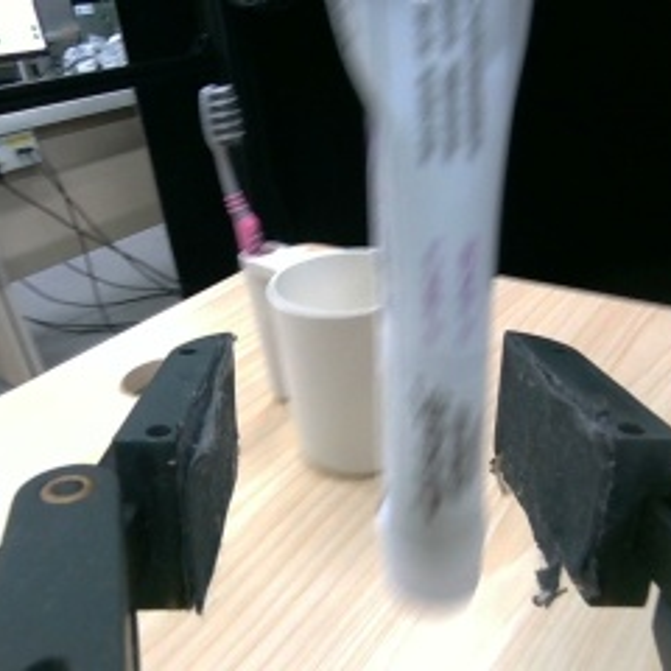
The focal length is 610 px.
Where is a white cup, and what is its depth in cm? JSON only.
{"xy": [331, 359], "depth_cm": 27.4}
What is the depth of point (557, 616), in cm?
23.4
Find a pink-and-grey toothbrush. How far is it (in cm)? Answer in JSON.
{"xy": [222, 149], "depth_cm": 32.2}
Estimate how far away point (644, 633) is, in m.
0.224
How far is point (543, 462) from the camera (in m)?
0.090
